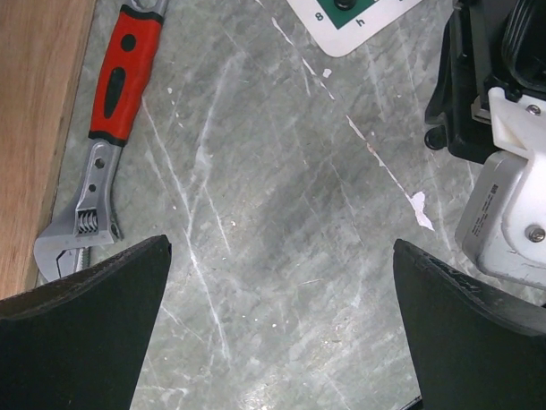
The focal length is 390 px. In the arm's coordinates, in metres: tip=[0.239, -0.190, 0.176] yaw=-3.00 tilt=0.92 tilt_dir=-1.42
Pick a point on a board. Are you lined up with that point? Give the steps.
Board: at (340, 29)
Where the gripper would land, going straight down: (293, 229)
Gap right in the picture ≈ 0.037 m
Gap up in the picture ≈ 0.159 m
Picture right, in the arm's axes = (cos(yaw), sin(yaw)) = (cos(-3.00), sin(-3.00)) = (-0.990, -0.141)
Picture up, in the arm's axes = (-sin(yaw), cos(yaw)) = (0.141, -0.990)
Move = gap right × picture right + gap up × picture up = 0.037 × (-0.990, -0.141) + 0.159 × (0.141, -0.990) = (-0.014, -0.163) m
New position = tip + move = (0.239, -0.190) + (-0.014, -0.163) = (0.225, -0.353) m
Length of the move = √((-0.014)² + (-0.163)²) = 0.164 m
Lined up (within 0.02 m)? 0.164 ≥ 0.02, so no
